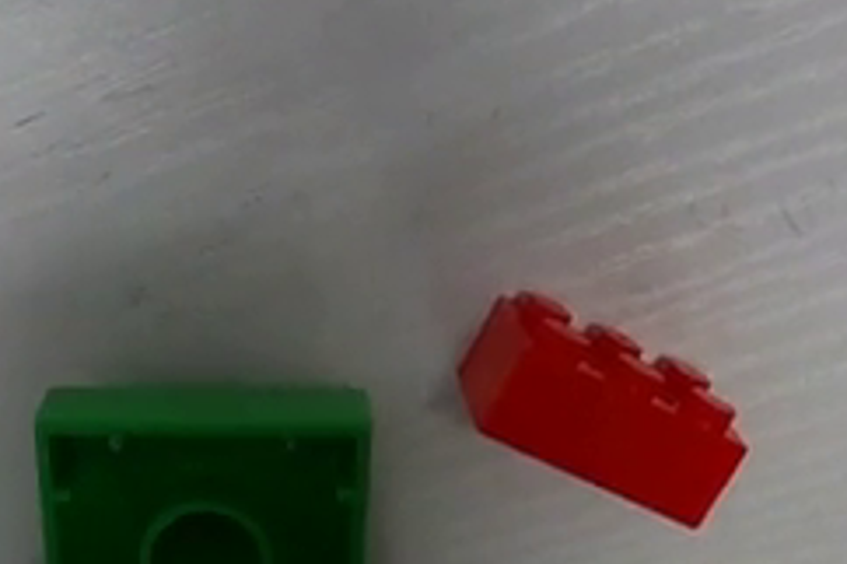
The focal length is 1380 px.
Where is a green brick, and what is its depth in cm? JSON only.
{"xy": [204, 509], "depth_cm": 13.0}
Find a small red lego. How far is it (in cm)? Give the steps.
Position in the image: (624, 422)
Opposite edges: (473, 346), (732, 469)
Apparent size = sqrt((732 - 473)^2 + (469 - 346)^2) = 287 px
True size: about 2.7 cm
Depth = focal length * true size / apparent size = 1380 * 2.7 / 287 = 13.0 cm
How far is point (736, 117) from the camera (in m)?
0.130
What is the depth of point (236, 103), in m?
0.130
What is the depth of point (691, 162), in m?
0.132
